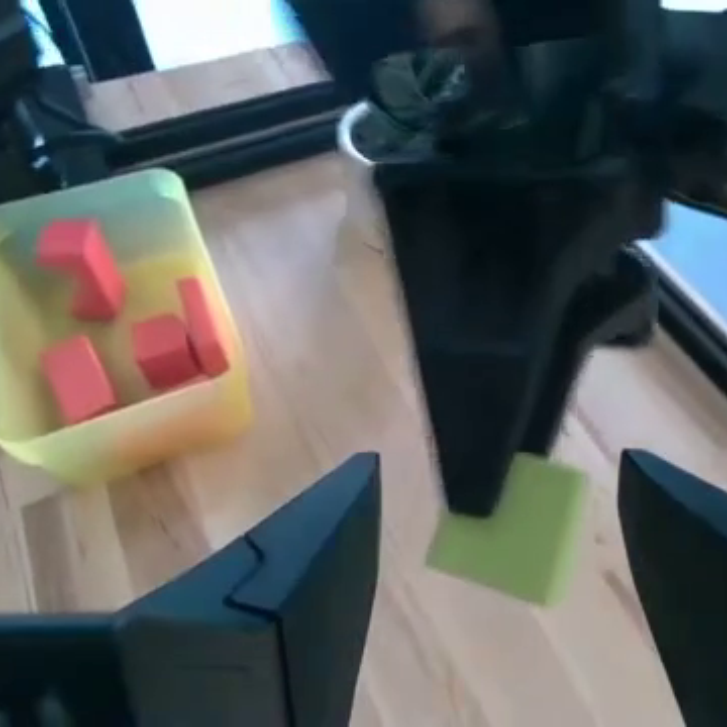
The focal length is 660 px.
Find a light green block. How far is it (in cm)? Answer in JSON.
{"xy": [505, 552], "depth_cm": 15.9}
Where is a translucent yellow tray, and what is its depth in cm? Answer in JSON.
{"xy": [156, 427], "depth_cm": 34.7}
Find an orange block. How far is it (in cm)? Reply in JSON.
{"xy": [79, 384], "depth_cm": 38.8}
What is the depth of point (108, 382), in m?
0.39
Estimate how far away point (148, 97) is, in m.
0.59
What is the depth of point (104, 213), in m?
0.43
